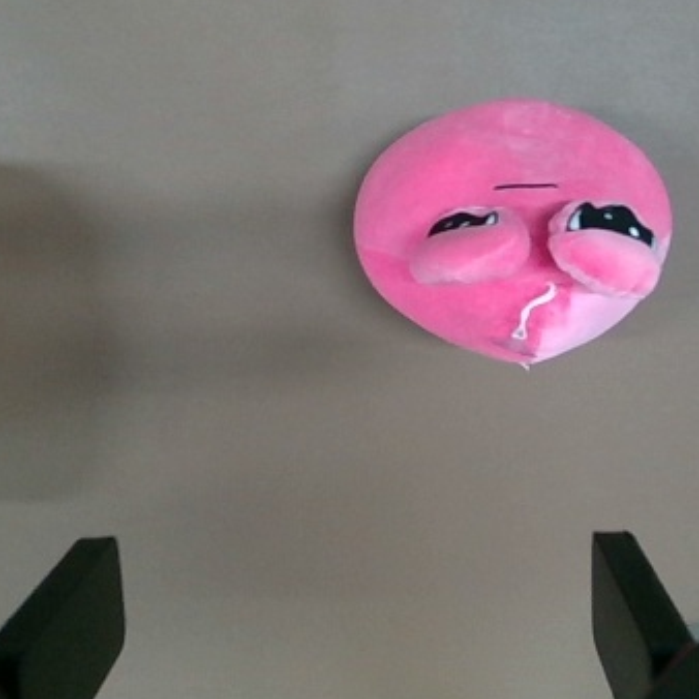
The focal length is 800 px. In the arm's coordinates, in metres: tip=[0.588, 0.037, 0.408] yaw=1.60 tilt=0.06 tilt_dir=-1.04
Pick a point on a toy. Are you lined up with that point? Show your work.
Toy: pixel (513, 234)
Where the gripper would land: (414, 288)
Gap right in the picture ≈ 0.050 m
Gap up in the picture ≈ 0.038 m
Picture right, in the arm's axes = (cos(yaw), sin(yaw)) = (cos(1.60), sin(1.60)) = (-0.029, 1.000)
Picture up, in the arm's axes = (-sin(yaw), cos(yaw)) = (-1.000, -0.029)
Move = gap right × picture right + gap up × picture up = 0.050 × (-0.029, 1.000) + 0.038 × (-1.000, -0.029) = (-0.039, 0.049) m
Target = tip + move = (0.588, 0.037) + (-0.039, 0.049) = (0.549, 0.086) m
Length of the move = √((-0.039)² + 0.049²) = 0.063 m
Lined up (within 0.02 m)? 0.063 ≥ 0.02, so no
